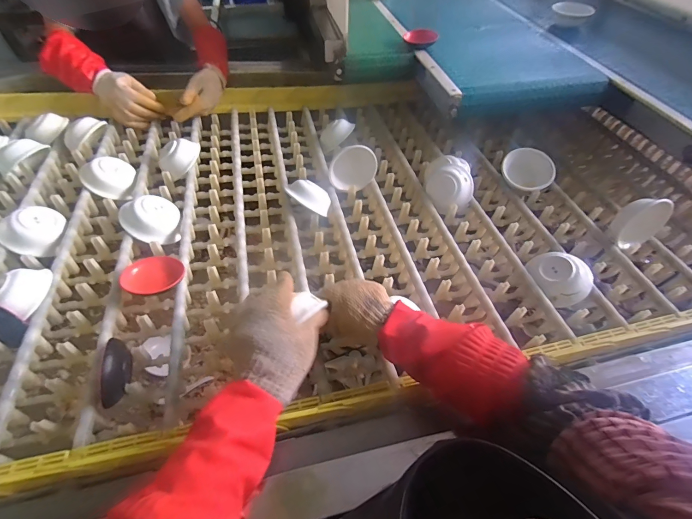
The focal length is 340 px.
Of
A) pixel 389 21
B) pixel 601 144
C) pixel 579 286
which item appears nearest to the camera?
pixel 579 286

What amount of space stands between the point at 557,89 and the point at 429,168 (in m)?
0.356

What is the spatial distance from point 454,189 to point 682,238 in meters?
0.476

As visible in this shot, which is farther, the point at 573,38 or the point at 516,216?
the point at 573,38

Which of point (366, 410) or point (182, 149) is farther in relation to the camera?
point (182, 149)

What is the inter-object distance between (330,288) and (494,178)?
1.851 ft

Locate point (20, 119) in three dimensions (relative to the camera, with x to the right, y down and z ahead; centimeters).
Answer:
(-84.4, -36.2, 88.0)

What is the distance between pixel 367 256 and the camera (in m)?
0.709

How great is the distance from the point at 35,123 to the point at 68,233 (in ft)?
1.289

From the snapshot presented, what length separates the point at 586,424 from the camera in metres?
0.287

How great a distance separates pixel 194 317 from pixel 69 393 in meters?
0.194

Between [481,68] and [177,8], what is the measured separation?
0.832 m

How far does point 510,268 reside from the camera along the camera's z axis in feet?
2.153

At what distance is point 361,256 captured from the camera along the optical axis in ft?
2.328

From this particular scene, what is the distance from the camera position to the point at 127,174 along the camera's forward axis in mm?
751

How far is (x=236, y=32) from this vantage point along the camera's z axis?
2012 mm

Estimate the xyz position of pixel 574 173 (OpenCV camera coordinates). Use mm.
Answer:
(588, -222, 876)

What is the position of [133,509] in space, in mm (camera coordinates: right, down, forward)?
(-166, 196, 266)

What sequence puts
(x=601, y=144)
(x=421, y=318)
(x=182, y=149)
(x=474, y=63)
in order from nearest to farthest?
1. (x=421, y=318)
2. (x=182, y=149)
3. (x=474, y=63)
4. (x=601, y=144)

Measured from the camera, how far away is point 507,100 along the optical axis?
2.647 ft

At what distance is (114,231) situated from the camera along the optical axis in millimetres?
707

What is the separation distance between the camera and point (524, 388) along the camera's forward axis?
34.1cm

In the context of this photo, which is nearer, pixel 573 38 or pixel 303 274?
pixel 303 274
